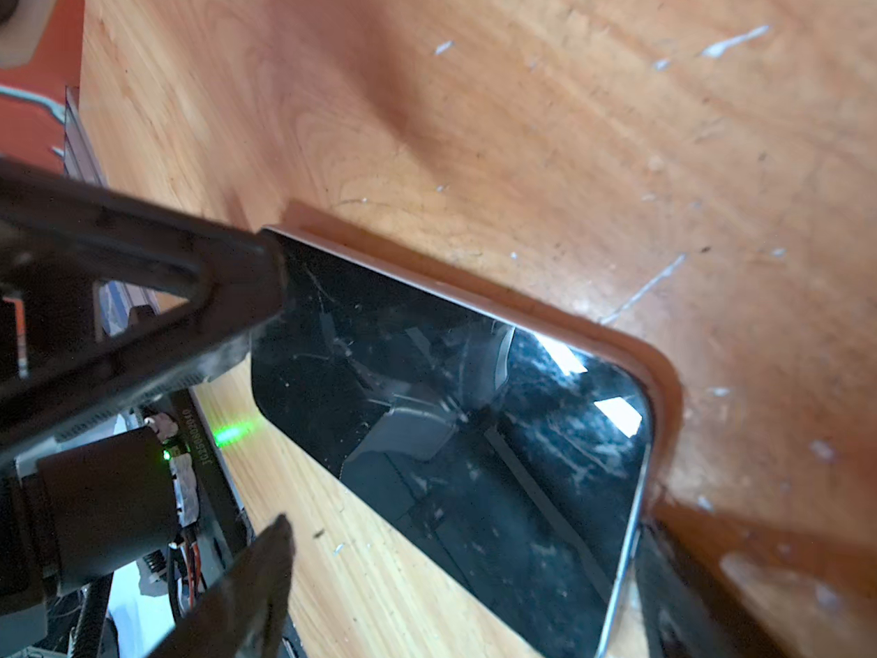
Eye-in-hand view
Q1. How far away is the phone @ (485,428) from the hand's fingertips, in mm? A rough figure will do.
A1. 27 mm

